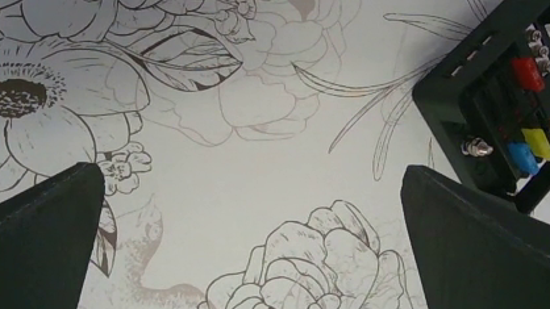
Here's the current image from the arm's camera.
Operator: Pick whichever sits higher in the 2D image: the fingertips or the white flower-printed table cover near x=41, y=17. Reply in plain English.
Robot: In the 2D image, the white flower-printed table cover near x=41, y=17 appears higher than the fingertips.
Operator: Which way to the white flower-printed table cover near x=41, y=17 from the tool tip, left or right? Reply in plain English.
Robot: In the photo, the white flower-printed table cover near x=41, y=17 is found to the left of the gripper.
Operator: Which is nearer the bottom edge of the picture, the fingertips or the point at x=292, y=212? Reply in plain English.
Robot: The point at x=292, y=212 is closer to the bottom edge than the fingertips.
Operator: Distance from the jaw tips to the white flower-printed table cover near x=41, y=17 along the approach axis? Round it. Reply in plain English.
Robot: The white flower-printed table cover near x=41, y=17 lies ahead of the gripper tips, along the gripper axis, by 3 in.
